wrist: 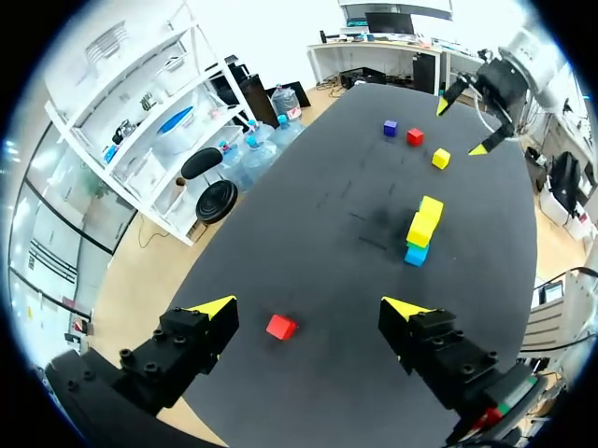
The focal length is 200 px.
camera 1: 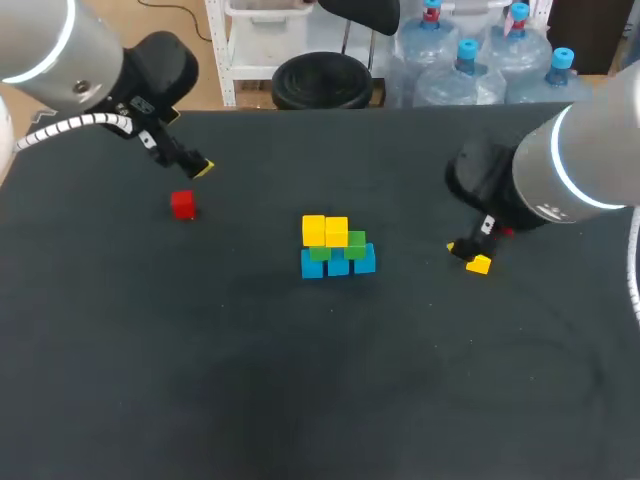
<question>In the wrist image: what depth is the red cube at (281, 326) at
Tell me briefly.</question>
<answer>About 260 mm.</answer>
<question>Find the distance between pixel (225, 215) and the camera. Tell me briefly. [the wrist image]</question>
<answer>Roughly 1045 mm from the viewpoint.</answer>
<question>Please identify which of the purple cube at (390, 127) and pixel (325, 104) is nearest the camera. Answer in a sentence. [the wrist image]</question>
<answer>Pretty sure it's the purple cube at (390, 127).</answer>
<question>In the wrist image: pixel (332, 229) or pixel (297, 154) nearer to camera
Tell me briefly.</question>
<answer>pixel (332, 229)</answer>
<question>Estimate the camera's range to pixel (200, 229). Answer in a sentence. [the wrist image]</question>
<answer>It's 1495 mm away.</answer>
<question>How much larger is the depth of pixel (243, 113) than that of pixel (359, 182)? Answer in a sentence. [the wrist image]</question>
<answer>My estimate is 1118 mm.</answer>
